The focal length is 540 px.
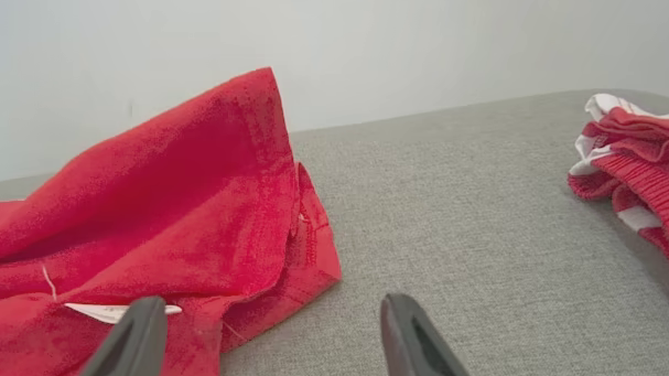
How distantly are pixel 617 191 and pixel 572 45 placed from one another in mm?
401

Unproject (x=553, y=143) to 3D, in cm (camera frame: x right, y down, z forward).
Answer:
(14.4, -2.7, 37.6)

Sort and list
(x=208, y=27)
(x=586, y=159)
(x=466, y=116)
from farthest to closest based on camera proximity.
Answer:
1. (x=208, y=27)
2. (x=466, y=116)
3. (x=586, y=159)

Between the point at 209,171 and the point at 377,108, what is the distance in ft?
1.363

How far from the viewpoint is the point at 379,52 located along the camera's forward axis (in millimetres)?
616

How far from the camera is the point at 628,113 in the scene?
0.292 metres

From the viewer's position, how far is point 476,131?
0.410 meters

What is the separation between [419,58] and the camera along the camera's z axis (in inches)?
24.57

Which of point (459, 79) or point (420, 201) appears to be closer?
point (420, 201)

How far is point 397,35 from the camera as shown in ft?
2.009

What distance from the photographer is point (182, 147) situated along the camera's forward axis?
0.233 m

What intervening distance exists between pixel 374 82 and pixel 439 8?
0.096 metres

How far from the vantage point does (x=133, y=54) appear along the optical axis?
58.3 centimetres

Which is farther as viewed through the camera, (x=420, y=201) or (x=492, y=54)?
(x=492, y=54)

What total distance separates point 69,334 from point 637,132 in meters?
0.271

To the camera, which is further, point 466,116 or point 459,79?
point 459,79

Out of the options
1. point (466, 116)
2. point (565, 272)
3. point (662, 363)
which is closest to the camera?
point (662, 363)

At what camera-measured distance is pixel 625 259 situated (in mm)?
255

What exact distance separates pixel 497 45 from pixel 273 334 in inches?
19.64

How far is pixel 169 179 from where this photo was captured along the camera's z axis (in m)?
0.237

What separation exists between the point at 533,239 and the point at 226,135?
0.516 ft

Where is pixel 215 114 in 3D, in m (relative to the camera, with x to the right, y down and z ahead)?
(-0.050, -0.031, 0.233)

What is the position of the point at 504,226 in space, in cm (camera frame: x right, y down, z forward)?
(8.7, 2.0, 28.4)
